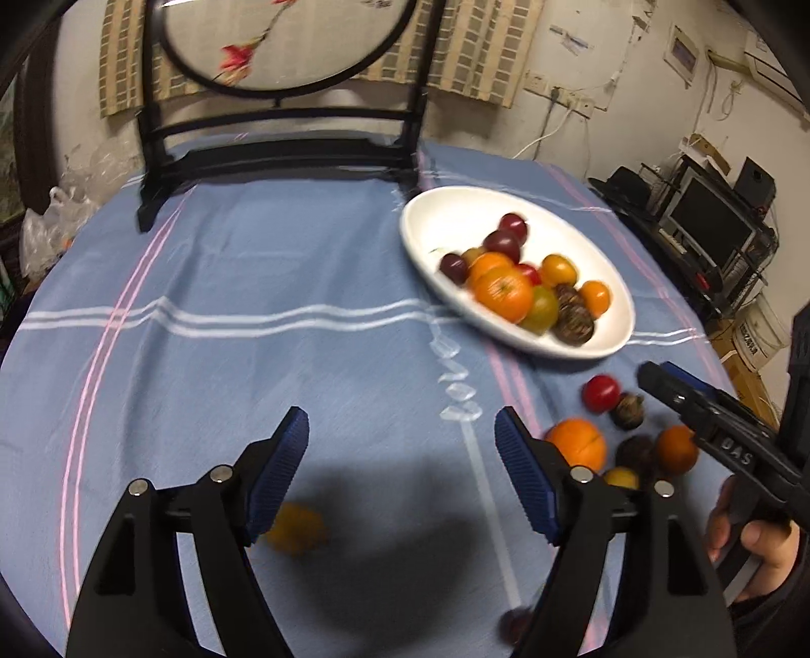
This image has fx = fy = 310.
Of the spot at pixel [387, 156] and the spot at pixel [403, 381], the spot at pixel [403, 381] is lower.
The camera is 0.171 meters above the tabletop.
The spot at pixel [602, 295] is 0.033 meters above the tabletop.
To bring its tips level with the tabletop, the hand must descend 0.050 meters.
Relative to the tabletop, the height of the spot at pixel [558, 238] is 0.017 meters.
